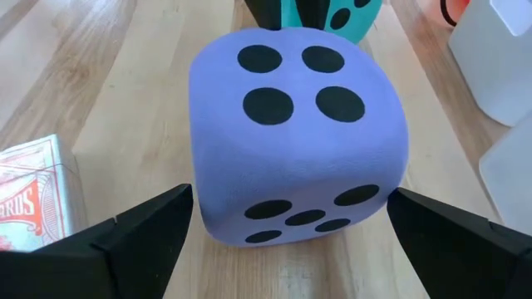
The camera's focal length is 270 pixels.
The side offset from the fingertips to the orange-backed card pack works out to 113 mm to the left.
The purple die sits 36 mm from the gripper's fingertips.
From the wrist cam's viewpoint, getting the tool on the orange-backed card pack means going down.
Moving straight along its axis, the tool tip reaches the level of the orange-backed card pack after 9 mm.
